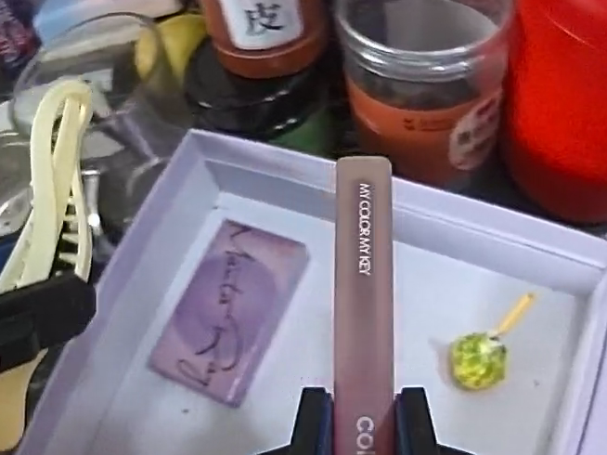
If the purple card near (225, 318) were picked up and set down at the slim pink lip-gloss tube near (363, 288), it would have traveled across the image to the right.
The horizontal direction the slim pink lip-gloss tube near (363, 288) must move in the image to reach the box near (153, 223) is left.
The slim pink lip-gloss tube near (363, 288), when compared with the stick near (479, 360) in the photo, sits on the left.
